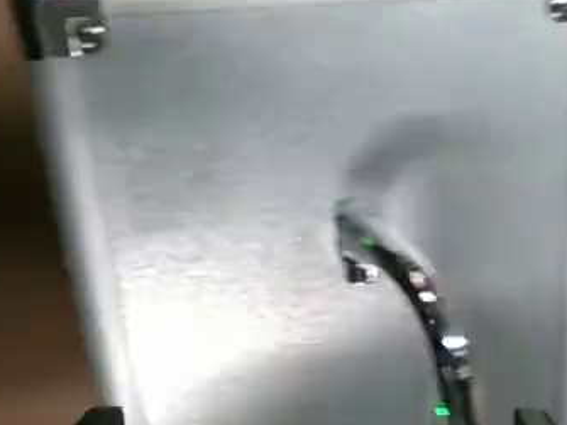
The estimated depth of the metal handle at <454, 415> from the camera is 6.5 inches.
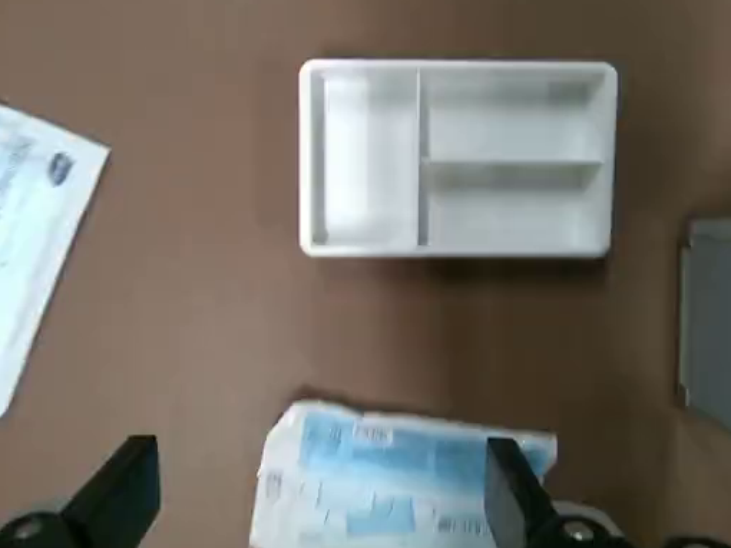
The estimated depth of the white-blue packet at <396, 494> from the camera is 18.3 inches.
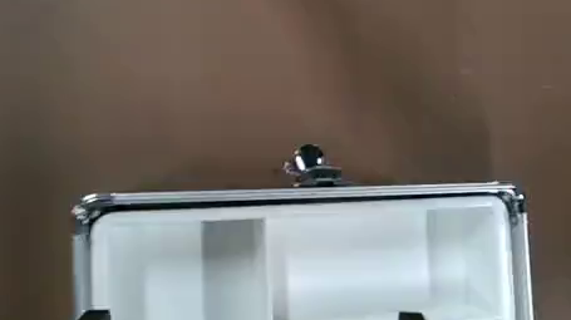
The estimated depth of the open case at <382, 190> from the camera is 10.5 inches.
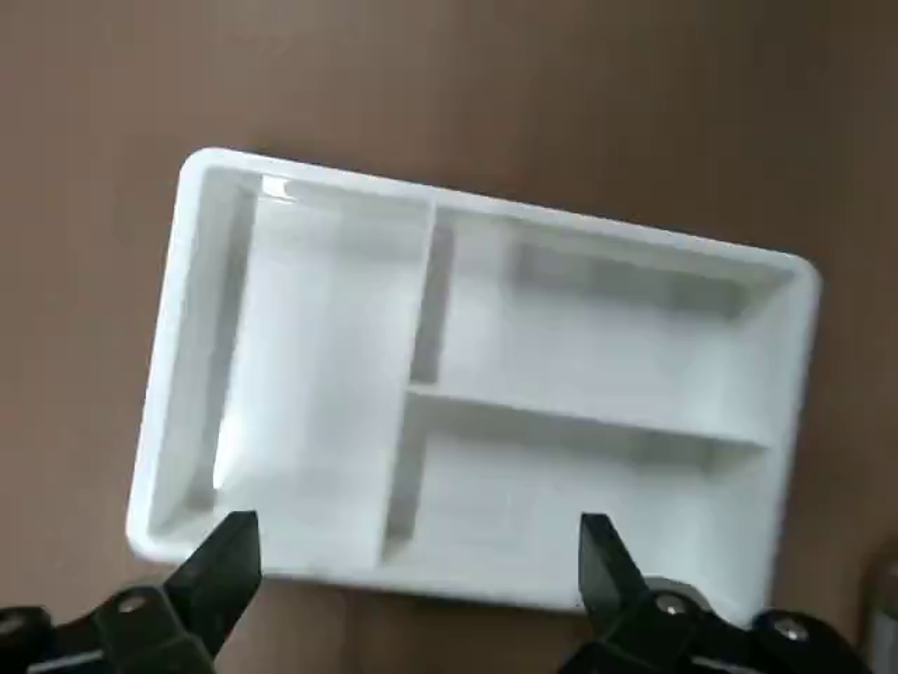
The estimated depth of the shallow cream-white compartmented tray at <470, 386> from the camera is 9.0 inches.
